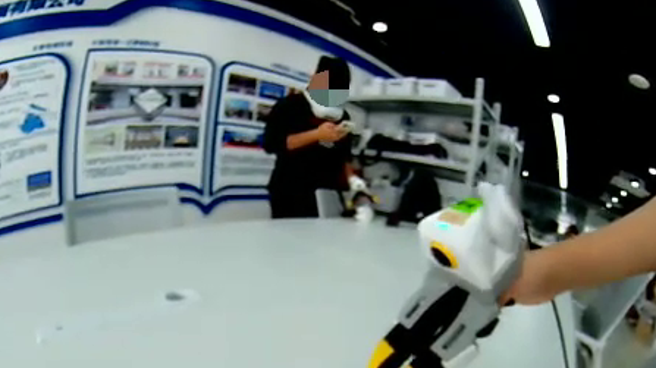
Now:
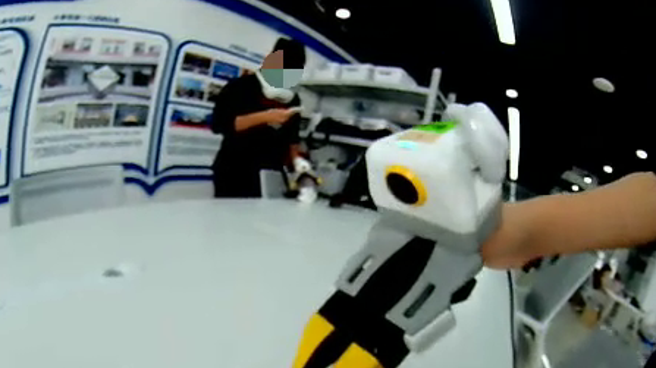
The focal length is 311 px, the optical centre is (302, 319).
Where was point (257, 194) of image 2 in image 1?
[314, 214]
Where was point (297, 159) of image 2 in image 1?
[351, 177]
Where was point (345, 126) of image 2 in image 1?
[396, 142]
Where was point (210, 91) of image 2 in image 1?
[259, 111]
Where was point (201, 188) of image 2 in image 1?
[258, 208]
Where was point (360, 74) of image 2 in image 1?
[404, 88]
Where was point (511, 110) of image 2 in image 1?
[555, 116]
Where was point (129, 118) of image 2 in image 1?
[180, 139]
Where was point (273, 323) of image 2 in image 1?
[339, 350]
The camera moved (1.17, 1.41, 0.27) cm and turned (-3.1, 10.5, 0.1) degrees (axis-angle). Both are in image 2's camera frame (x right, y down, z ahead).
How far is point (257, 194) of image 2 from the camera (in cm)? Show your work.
In image 1: (314, 214)
Lens distortion: too large to triangulate
Depth ~ 151.6 cm
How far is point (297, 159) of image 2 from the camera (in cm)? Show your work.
In image 1: (351, 177)
Lens distortion: too large to triangulate
Depth ~ 160.5 cm
